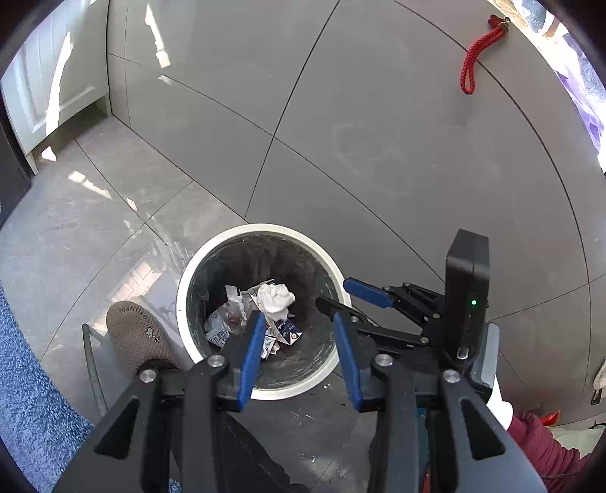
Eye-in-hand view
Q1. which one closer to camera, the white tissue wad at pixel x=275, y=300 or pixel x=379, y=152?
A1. pixel x=379, y=152

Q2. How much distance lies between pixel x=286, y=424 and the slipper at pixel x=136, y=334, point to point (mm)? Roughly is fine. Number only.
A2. 418

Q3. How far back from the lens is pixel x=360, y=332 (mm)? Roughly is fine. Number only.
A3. 168

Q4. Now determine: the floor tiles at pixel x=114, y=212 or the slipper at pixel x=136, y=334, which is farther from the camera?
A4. floor tiles

